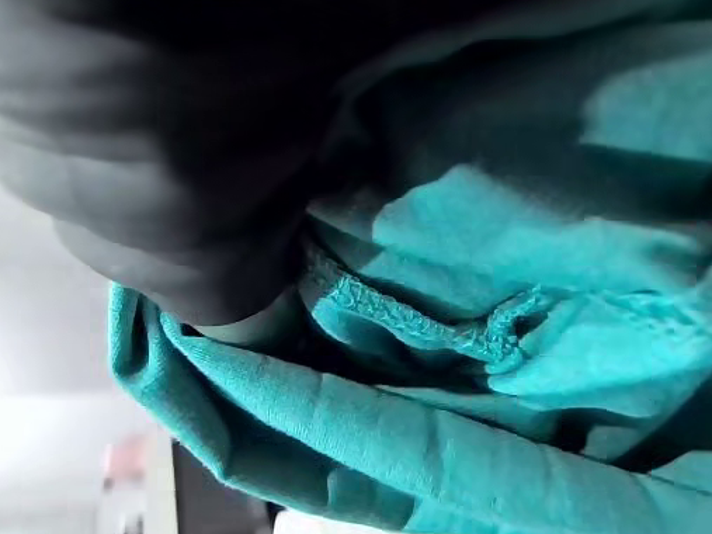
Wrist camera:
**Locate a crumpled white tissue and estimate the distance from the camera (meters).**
The camera can't see the crumpled white tissue from here.

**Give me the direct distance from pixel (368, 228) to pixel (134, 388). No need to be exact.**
distance from pixel (368, 228) to pixel (134, 388) is roughly 0.06 metres

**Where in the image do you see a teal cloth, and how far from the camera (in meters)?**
(495, 443), 0.09 metres

